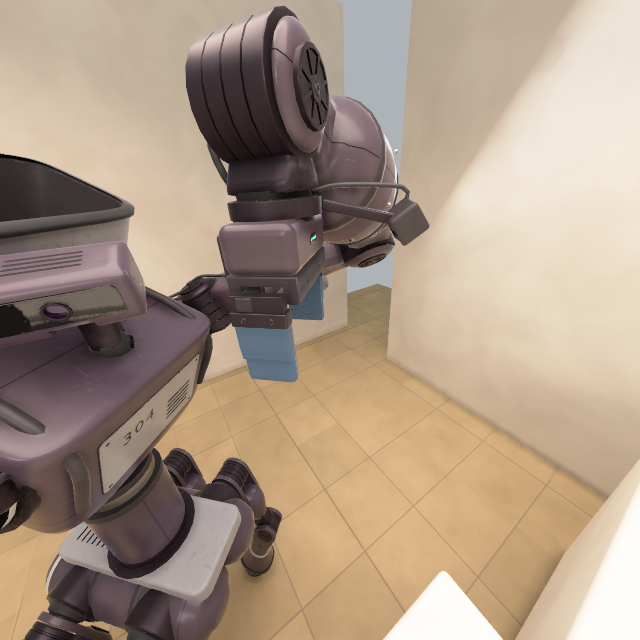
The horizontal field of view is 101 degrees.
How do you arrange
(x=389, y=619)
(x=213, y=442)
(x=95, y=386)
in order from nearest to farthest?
(x=95, y=386), (x=389, y=619), (x=213, y=442)

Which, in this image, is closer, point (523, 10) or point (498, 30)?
point (523, 10)

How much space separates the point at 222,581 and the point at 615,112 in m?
1.81

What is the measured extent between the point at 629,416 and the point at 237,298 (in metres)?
1.63

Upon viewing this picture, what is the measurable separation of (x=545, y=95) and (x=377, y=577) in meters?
1.95

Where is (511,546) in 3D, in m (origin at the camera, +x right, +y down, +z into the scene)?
(0.787, 0.931, 1.068)

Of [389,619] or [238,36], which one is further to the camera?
[389,619]

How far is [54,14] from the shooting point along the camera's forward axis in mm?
1120

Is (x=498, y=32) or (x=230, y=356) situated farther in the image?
(x=230, y=356)

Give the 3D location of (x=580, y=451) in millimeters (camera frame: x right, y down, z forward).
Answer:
(1238, 625, 1234)

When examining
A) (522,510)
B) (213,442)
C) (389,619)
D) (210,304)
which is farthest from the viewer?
(213,442)

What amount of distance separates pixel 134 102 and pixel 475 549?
262.7 centimetres

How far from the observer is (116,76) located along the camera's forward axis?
4.196 feet

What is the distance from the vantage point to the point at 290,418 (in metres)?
1.73

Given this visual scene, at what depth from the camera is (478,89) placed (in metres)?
1.15

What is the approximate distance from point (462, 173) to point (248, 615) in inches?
82.04

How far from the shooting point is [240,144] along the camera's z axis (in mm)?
162

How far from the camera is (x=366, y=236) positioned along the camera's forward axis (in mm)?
309

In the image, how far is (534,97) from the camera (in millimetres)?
1009

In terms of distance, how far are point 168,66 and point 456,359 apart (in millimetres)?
2318

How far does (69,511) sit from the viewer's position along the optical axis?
1.079ft

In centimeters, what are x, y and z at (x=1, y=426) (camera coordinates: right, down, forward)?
(-31.3, 10.5, 25.6)

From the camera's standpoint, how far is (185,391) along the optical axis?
499 millimetres
